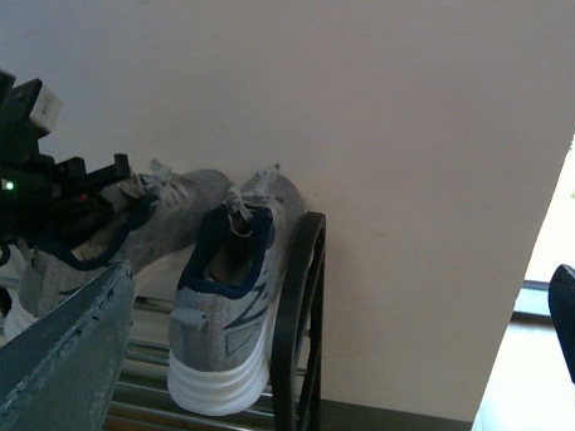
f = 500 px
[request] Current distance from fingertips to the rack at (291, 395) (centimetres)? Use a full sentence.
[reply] Distance from the claw tips to the rack at (291, 395) is estimated at 38.4 centimeters.
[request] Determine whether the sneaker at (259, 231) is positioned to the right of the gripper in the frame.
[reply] No
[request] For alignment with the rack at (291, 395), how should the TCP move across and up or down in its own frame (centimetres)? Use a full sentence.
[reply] In the tool frame, pointing the fingers straight at the rack at (291, 395) calls for a shift of 1.7 centimeters left and 32.5 centimeters down.
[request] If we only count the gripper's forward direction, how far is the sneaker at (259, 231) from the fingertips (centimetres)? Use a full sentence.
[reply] Ignoring sideways offset, the sneaker at (259, 231) is ahead of the fingertips along the gripper's axis by 27.9 centimeters.
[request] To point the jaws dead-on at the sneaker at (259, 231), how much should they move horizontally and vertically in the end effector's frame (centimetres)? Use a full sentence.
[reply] To line the gripper up with the sneaker at (259, 231) in its own frame, it should move 4.5 centimeters left and 20.4 centimeters down.
